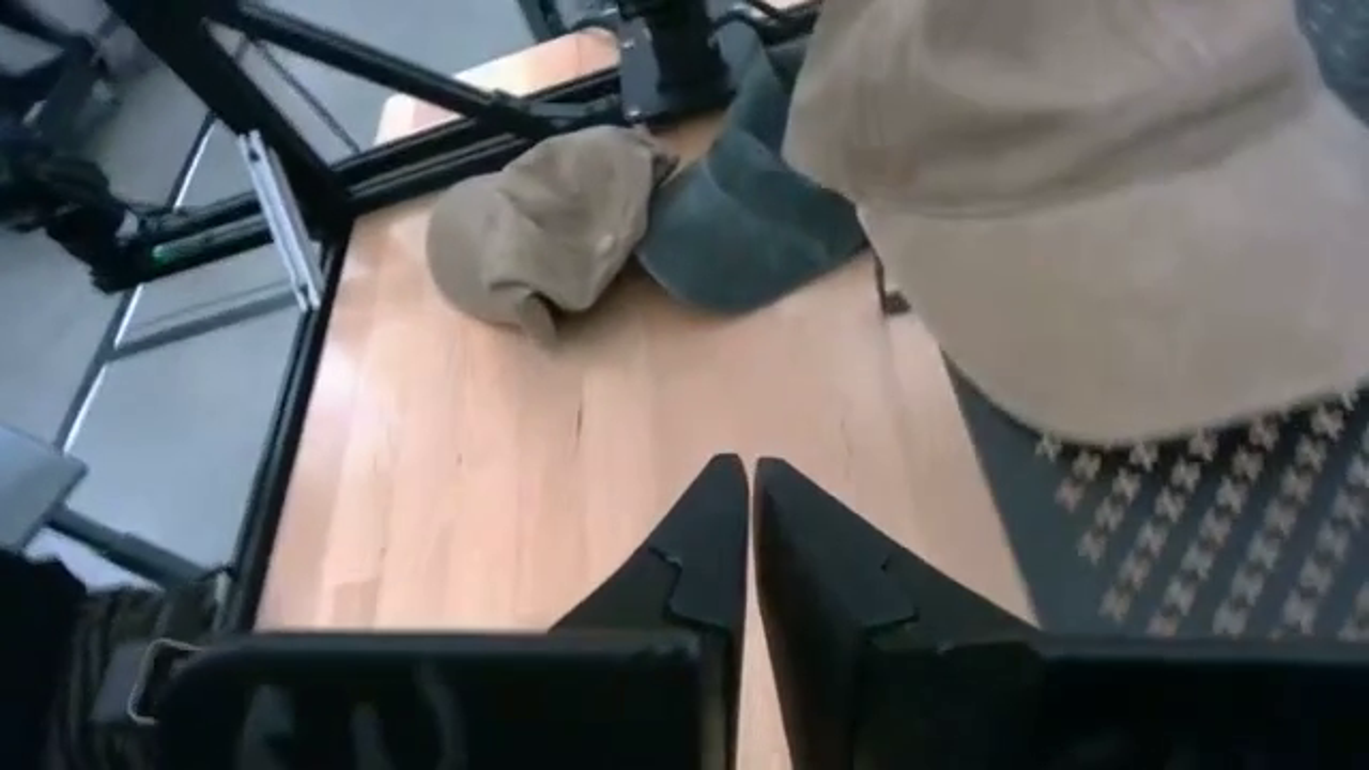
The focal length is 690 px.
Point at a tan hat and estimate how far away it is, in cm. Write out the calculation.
Location: (540, 225)
Endpoints: (468, 313), (612, 126)
Size in the image = √((612 - 468)² + (313 - 126)²) = 236 px
True size ≈ 17.5 cm
Distance = focal length · true size / size in the image = 690 · 17.5 / 236 = 51.2 cm
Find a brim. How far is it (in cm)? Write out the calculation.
Location: (1147, 311)
Endpoints: (1118, 189), (1178, 434)
Size in the image = √((1178 - 1118)² + (434 - 189)²) = 252 px
True size ≈ 7.7 cm
Distance = focal length · true size / size in the image = 690 · 7.7 / 252 = 21.1 cm
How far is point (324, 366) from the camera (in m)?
0.561
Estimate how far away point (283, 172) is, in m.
0.598
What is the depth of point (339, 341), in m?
0.571
